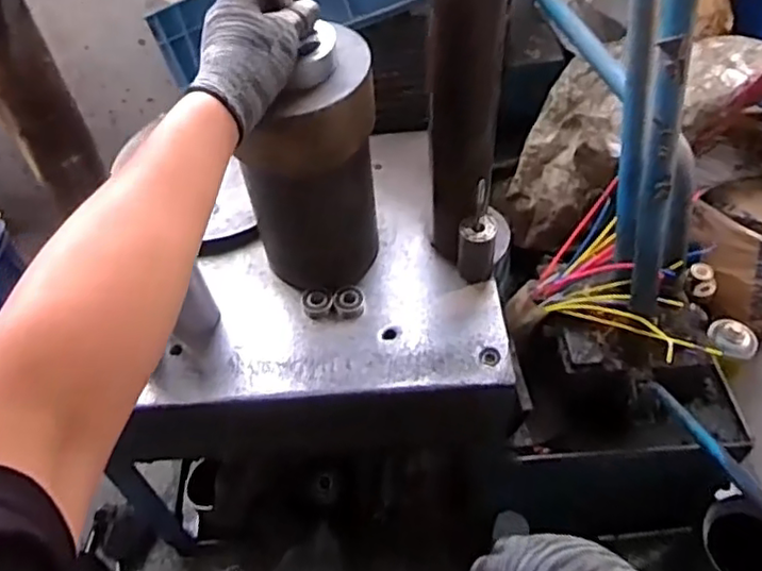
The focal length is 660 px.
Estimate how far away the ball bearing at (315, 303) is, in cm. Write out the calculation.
Edge pixels: (302, 304), (333, 304)
Real size ≈ 3.3 cm
Apparent size = 333 - 302 = 31 px
Depth = focal length · real size / apparent size = 660 · 3.3 / 31 = 70.3 cm
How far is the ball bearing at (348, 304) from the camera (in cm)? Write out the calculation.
Edge pixels: (349, 286), (349, 318)
Real size ≈ 3.5 cm
Apparent size = 318 - 286 = 32 px
Depth = focal length · real size / apparent size = 660 · 3.5 / 32 = 72.2 cm
